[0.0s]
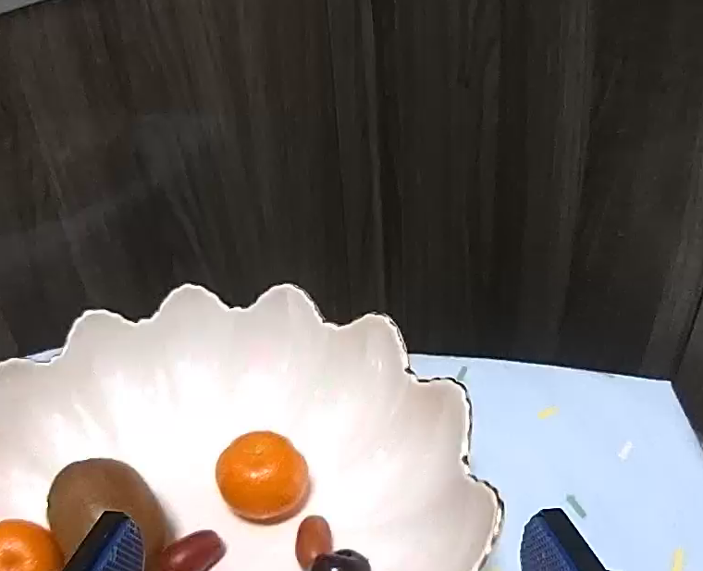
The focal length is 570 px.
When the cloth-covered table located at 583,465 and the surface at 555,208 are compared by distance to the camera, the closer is the cloth-covered table located at 583,465.
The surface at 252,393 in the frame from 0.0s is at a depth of 31.8 centimetres.
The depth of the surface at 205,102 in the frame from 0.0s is 48.9 centimetres.
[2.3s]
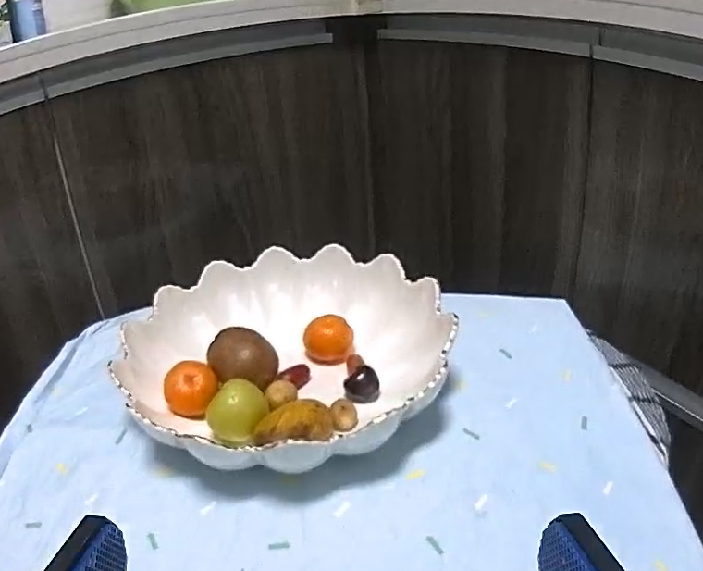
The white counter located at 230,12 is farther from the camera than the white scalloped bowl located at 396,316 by 11.5 centimetres.
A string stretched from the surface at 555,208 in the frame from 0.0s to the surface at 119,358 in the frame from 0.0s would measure 32.8 centimetres.
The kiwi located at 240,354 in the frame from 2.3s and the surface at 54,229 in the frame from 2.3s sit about 34.2 centimetres from each other.
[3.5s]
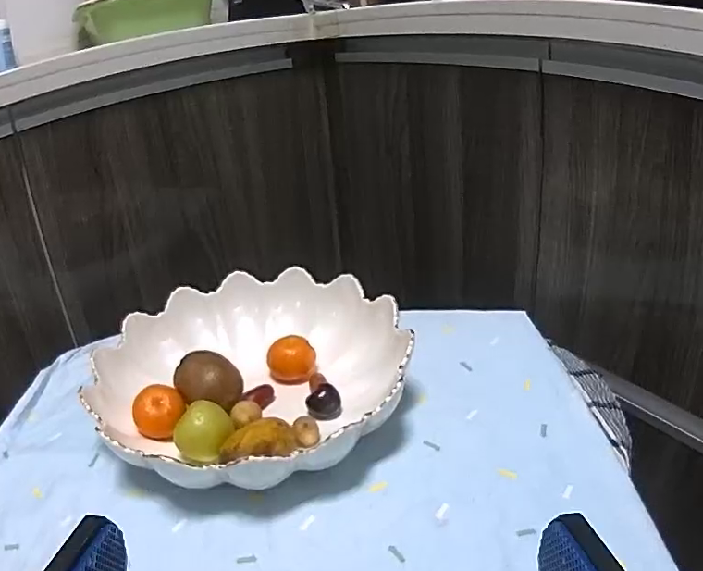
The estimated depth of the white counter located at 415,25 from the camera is 61.1 centimetres.
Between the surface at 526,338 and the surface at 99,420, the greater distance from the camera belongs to the surface at 526,338.
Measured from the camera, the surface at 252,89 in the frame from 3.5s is 75.4 centimetres away.
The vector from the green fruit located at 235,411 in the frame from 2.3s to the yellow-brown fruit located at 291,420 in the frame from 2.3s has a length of 5.0 centimetres.
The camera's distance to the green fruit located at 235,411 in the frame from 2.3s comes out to 40.4 centimetres.
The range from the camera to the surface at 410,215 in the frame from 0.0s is 60.4 centimetres.
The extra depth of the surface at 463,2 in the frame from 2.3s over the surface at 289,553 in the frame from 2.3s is 24.3 centimetres.
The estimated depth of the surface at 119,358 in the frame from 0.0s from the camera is 31.6 centimetres.
